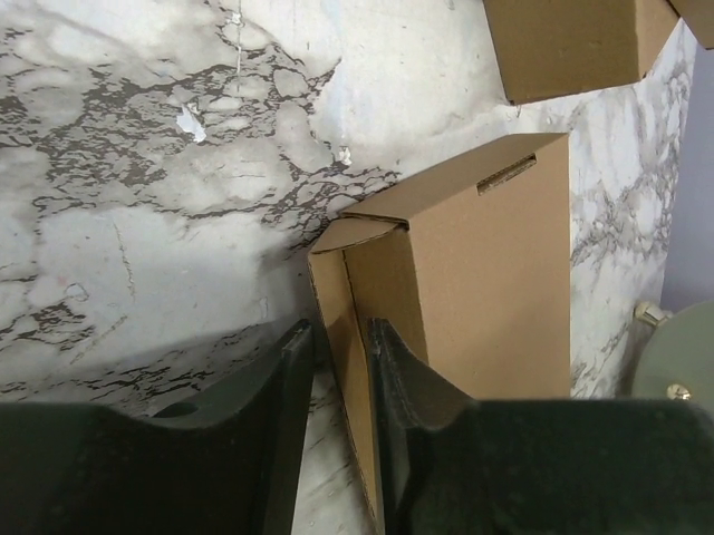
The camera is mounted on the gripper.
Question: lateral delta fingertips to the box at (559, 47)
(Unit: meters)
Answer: Right 0.096 meters.

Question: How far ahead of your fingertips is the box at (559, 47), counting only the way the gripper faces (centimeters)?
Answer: 11.7 centimeters.

